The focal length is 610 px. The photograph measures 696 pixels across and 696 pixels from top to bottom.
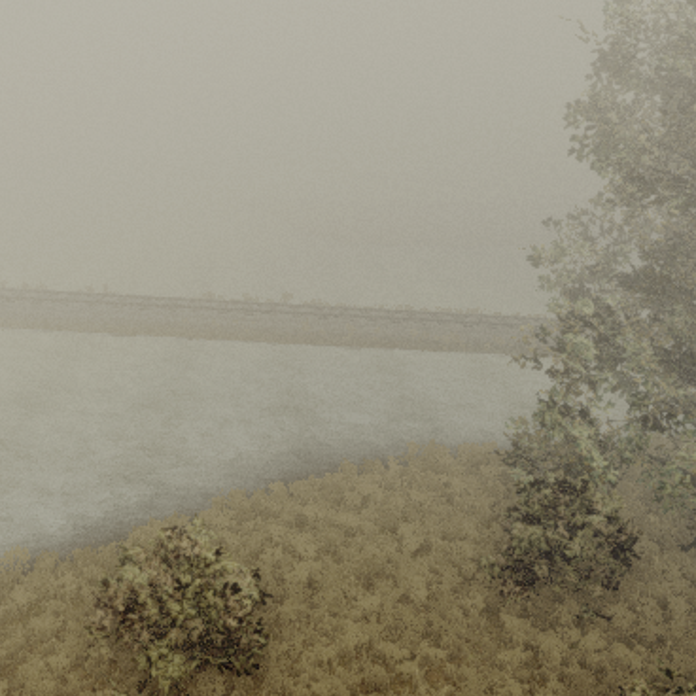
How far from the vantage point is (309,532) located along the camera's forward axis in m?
16.1

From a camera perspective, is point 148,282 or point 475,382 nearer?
point 475,382

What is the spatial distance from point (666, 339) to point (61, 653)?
14311 millimetres

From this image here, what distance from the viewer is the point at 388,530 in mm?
17610

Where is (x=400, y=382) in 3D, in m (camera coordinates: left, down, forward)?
(-2.26, 1.47, 28.68)

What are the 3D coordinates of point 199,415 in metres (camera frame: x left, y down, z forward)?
(5.76, 2.49, 23.16)

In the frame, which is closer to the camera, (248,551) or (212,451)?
(248,551)

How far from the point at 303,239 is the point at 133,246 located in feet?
63.3

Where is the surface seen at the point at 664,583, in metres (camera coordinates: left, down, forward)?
(-7.69, 5.66, 16.65)

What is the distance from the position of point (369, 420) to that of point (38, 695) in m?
15.1

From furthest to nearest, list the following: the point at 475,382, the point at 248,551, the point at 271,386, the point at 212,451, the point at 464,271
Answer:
the point at 464,271 → the point at 475,382 → the point at 271,386 → the point at 212,451 → the point at 248,551

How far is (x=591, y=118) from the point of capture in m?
16.2

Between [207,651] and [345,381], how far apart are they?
16.0 m

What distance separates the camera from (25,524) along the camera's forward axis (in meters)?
15.9

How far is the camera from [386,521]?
17.6m

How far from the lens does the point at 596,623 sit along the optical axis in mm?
15153

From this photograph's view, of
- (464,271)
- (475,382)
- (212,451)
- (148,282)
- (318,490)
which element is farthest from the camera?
(464,271)

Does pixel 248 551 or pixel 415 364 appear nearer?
pixel 248 551

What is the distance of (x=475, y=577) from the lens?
16256 mm

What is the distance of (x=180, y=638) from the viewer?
10.5 metres
